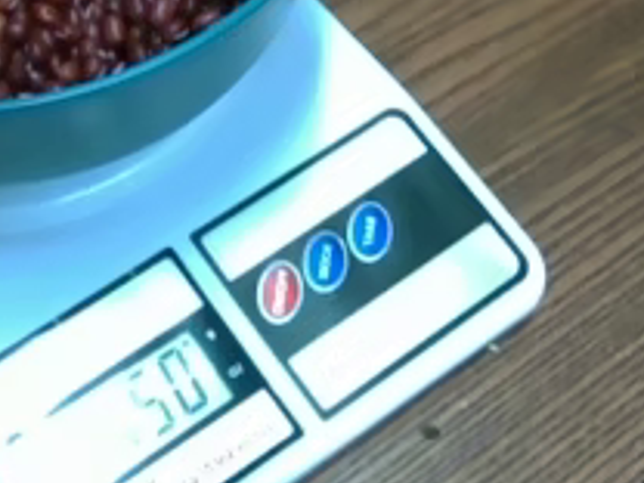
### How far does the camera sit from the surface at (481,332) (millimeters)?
259 mm

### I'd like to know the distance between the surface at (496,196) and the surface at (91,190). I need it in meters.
0.121 m

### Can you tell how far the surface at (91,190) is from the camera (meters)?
0.225 m

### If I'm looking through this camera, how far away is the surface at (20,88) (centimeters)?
22.3 cm

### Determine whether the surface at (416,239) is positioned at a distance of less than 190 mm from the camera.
no

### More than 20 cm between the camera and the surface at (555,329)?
yes

